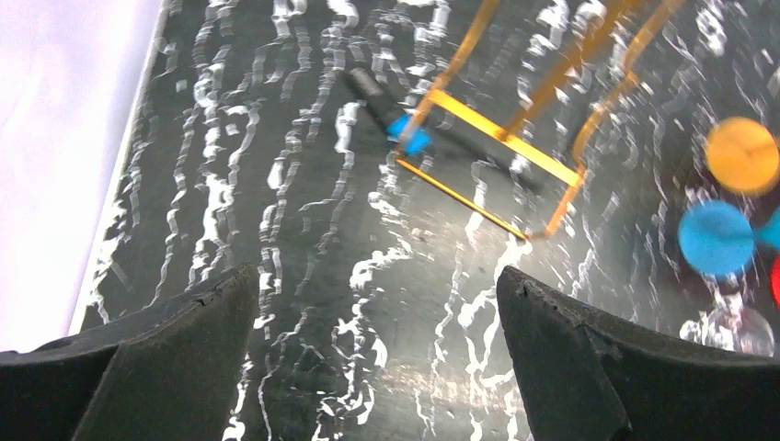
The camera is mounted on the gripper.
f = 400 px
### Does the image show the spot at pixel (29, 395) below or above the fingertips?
Below.

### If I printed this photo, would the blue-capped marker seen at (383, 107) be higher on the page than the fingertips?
Yes.

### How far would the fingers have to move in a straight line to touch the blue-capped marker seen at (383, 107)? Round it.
Approx. 10in.

